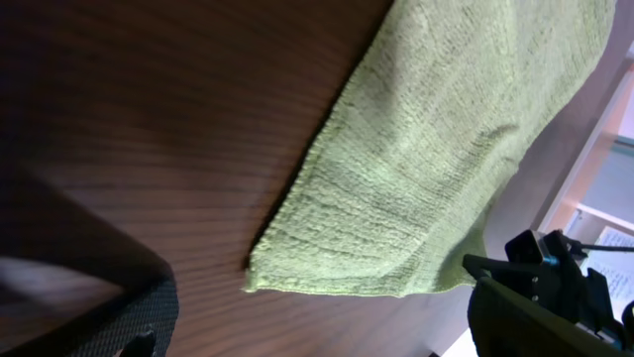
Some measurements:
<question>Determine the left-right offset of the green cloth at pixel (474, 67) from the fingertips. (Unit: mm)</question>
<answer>right 87 millimeters</answer>
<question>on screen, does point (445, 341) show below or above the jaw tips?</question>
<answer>below</answer>
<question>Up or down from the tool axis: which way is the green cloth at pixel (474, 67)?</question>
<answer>up</answer>
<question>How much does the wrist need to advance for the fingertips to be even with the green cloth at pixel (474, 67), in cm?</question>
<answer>approximately 11.6 centimeters</answer>
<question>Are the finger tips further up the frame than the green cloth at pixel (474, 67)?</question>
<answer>no</answer>
